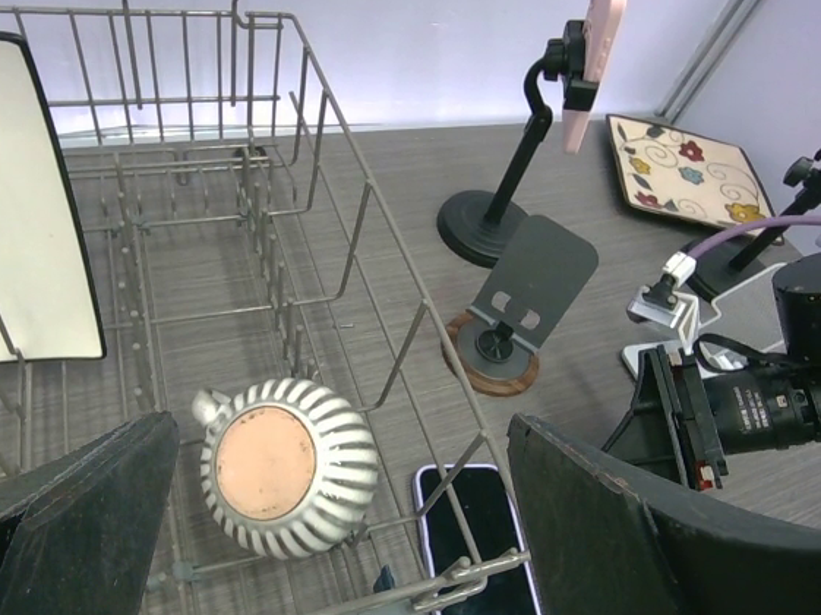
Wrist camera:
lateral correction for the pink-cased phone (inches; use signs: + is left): -7
